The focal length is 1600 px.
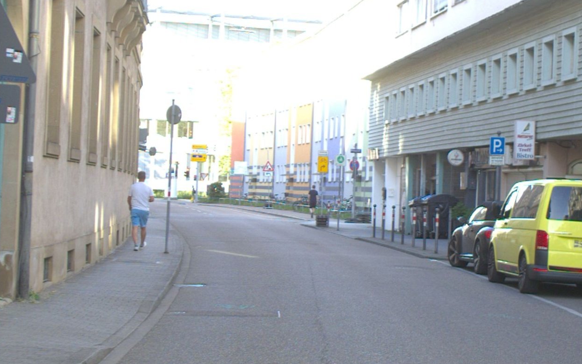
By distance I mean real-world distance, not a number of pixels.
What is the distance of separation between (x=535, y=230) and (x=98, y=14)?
8122mm

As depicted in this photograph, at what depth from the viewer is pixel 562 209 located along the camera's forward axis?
2563 centimetres

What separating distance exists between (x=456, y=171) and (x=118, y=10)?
28.5 meters

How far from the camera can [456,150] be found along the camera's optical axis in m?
54.5

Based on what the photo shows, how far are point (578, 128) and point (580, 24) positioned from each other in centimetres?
250

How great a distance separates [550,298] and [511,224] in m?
4.63

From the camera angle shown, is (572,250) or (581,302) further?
(572,250)

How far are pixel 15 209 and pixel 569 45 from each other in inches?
912

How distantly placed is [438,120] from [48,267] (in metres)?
38.0

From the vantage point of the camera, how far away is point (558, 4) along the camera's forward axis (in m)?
40.7

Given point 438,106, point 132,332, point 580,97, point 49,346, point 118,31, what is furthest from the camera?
point 438,106

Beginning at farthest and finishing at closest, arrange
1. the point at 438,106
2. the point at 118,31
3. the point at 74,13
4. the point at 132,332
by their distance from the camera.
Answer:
the point at 438,106
the point at 118,31
the point at 74,13
the point at 132,332

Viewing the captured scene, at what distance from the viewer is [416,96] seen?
200ft

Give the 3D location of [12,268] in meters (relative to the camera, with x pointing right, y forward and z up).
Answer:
(-3.28, 18.72, -1.01)

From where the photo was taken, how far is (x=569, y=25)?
39676 mm

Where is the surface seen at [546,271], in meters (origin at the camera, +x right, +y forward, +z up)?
(4.09, 25.63, -1.42)

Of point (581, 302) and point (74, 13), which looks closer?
point (74, 13)

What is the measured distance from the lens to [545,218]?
2615cm

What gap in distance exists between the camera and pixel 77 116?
2229cm

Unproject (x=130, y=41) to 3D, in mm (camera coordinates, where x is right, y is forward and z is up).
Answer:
(-3174, 31563, 2763)

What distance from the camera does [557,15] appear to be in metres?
40.8

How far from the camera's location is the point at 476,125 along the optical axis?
50113mm
